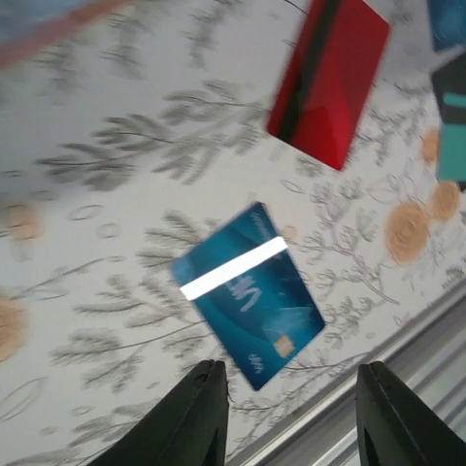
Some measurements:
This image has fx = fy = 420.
### Numbering them 1 and 2 from the left in this photo, which gets number 1, the red card seen at [343, 39] or the blue VIP credit card seen at [237, 277]?
the blue VIP credit card

### For the shortest reach from an image edge to the red card seen at [343, 39], should the arm enter from the right or left edge?
right

